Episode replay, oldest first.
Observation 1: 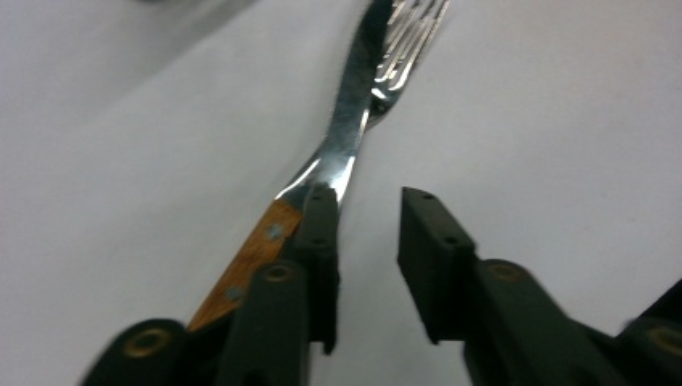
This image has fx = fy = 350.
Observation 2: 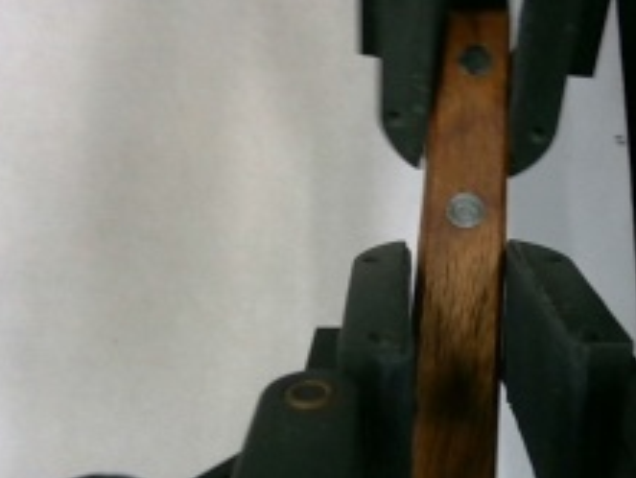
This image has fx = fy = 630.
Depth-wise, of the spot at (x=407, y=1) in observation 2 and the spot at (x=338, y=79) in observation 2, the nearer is the spot at (x=407, y=1) in observation 2.
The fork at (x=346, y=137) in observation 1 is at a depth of 5.5 inches.
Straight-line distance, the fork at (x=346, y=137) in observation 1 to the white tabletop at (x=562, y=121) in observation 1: 3.8 inches.
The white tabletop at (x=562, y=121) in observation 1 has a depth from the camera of 6.0 inches.
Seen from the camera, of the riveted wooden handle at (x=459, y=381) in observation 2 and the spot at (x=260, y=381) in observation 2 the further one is the spot at (x=260, y=381) in observation 2.
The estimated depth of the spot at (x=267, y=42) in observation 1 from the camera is 5.6 inches.
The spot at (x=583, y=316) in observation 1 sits 5.9 inches from the camera.
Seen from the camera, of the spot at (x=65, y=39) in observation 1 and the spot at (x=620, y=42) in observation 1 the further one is the spot at (x=620, y=42) in observation 1.
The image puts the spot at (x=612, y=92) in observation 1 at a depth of 6.1 inches.
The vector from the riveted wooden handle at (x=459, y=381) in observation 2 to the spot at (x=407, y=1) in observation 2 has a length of 2.3 inches.
